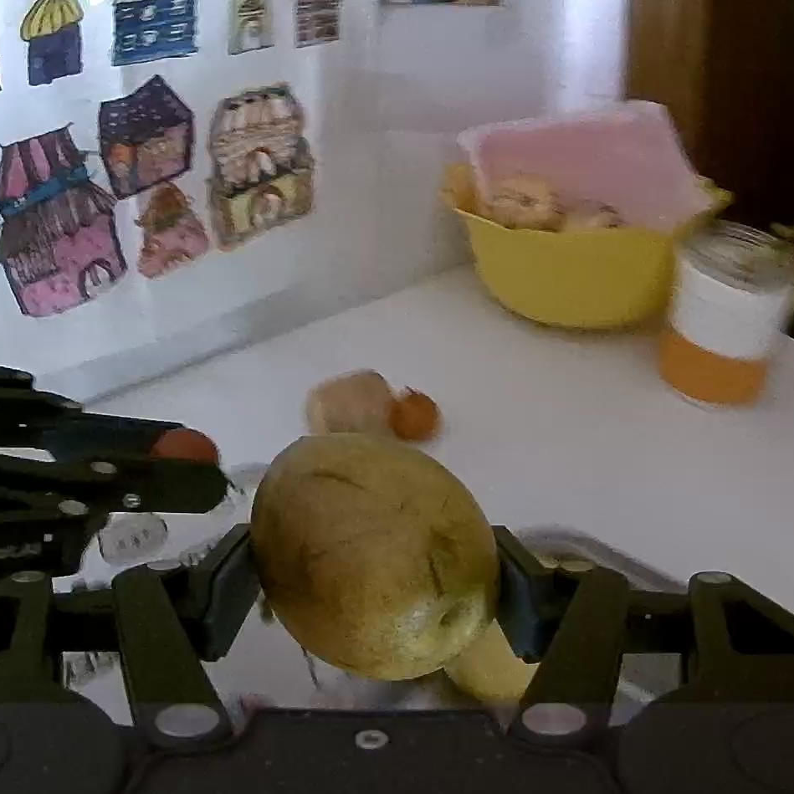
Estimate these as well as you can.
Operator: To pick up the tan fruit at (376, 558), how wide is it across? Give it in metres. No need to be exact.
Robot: Around 0.05m across.
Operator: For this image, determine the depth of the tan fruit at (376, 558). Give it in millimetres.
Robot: Approximately 104mm.
